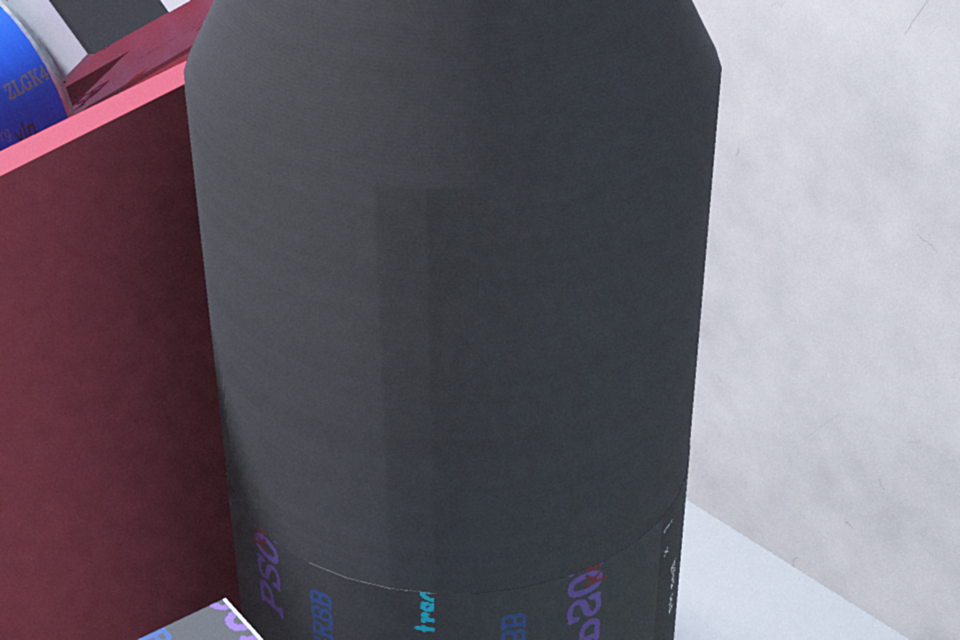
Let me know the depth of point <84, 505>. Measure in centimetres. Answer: 30.9 cm
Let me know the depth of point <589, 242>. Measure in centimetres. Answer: 24.7 cm
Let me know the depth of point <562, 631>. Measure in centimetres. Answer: 28.9 cm
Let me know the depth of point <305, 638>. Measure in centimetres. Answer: 29.7 cm
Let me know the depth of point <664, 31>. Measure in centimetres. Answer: 25.0 cm
